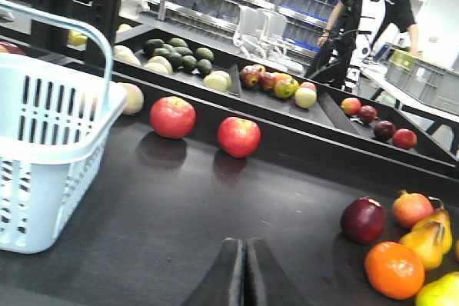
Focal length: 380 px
the handle horizontal side vs hand	left
Tool tip up/down in camera frame to the handle	up
remaining stroke from the gripper tips to the handle	34.1 cm
